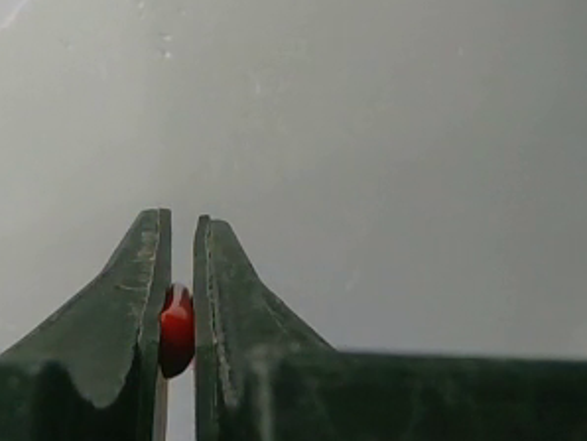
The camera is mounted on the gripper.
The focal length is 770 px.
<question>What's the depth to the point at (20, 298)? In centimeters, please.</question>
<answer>Maybe 60 centimeters.</answer>
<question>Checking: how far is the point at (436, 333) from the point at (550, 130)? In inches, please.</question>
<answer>I'd say 8 inches.</answer>
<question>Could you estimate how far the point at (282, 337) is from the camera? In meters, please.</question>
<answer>Estimated at 0.09 meters.</answer>
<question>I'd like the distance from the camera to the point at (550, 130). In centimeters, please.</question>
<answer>It's roughly 71 centimeters from the lens.</answer>
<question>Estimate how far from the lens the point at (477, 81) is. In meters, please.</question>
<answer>Around 0.70 meters.</answer>
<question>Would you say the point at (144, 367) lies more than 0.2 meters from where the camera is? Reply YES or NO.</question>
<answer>NO</answer>
